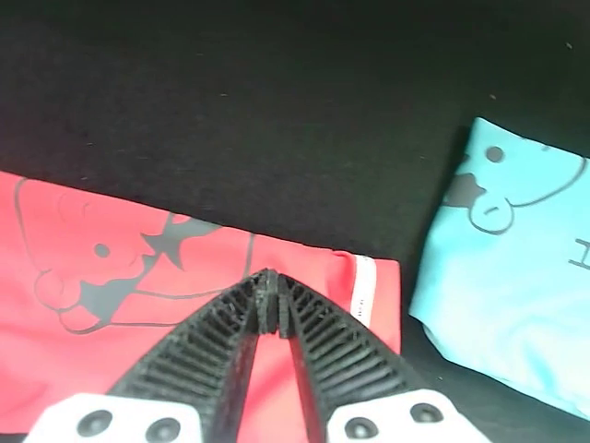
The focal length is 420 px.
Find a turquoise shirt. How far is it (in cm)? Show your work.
Location: (507, 295)
Opposite edges: (490, 376), (573, 154)
Span in the image = √((573 − 490)² + (376 − 154)²) = 237 px
Physical span ≈ 14.6 cm
Distance from the camera = focal length × physical span ÷ span in the image = 420 × 14.6 ÷ 237 = 25.9 cm
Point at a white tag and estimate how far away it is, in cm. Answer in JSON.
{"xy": [364, 291], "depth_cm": 24.9}
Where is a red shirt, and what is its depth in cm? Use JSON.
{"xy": [139, 342], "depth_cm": 23.4}
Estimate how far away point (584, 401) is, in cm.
23.8
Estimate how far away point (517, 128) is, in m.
0.275
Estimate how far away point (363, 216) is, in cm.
27.1
